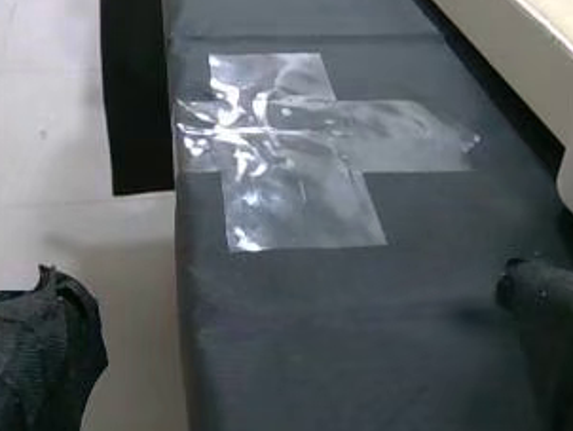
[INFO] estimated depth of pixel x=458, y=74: 14.2 in
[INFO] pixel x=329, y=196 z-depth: 10.9 in
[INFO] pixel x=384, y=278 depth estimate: 9.4 in
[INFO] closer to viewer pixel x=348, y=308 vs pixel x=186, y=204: Pixel x=348, y=308
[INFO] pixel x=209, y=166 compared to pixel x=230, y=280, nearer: Pixel x=230, y=280
